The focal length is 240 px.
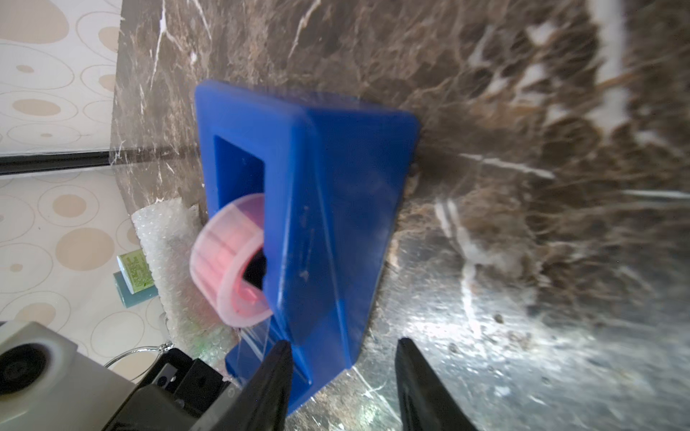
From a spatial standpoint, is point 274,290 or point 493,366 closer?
point 274,290

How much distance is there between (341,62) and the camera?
121 mm

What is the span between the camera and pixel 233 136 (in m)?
0.075

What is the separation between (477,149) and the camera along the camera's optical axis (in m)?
0.092

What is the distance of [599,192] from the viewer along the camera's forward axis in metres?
0.074

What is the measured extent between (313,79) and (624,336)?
162 mm

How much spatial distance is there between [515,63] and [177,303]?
1.096 feet

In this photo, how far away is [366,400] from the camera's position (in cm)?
17.4

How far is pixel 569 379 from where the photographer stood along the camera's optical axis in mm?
91

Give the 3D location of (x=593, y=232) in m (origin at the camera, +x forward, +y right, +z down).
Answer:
(0.077, 0.080, 0.005)

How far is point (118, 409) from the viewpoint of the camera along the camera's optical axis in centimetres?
14.9

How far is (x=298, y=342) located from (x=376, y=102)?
10.6 centimetres

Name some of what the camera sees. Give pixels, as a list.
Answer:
- blue tape dispenser (329, 209)

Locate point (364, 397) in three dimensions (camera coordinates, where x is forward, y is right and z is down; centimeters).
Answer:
(17.4, 1.5, 12.3)

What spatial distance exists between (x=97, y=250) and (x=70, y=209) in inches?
4.52

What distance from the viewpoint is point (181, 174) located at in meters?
0.309

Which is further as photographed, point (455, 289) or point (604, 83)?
point (455, 289)

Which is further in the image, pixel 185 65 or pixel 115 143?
pixel 115 143
